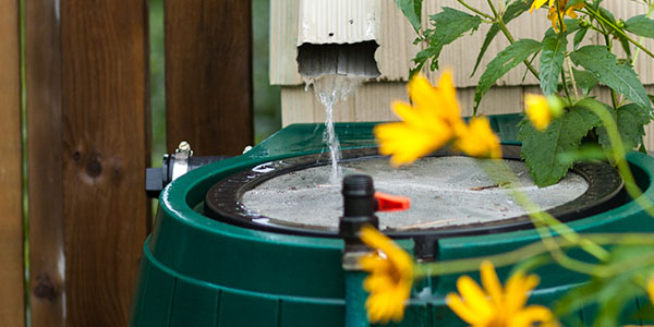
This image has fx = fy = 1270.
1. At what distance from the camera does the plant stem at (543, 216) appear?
The plant stem at (543, 216) is at a depth of 3.5 ft.
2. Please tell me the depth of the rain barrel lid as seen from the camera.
The camera is separated from the rain barrel lid by 5.0 ft.
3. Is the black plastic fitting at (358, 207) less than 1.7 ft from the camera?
no
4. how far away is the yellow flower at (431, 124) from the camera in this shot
The distance between the lens and the yellow flower at (431, 124) is 2.9 ft.
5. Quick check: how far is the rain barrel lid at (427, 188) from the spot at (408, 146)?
The segment joining the rain barrel lid at (427, 188) and the spot at (408, 146) has a length of 2.2 ft.
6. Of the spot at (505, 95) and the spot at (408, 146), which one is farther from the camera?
When the spot at (408, 146) and the spot at (505, 95) are compared by camera distance, the farther is the spot at (505, 95).
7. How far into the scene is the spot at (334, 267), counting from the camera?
The camera sees the spot at (334, 267) at a depth of 4.1 ft.
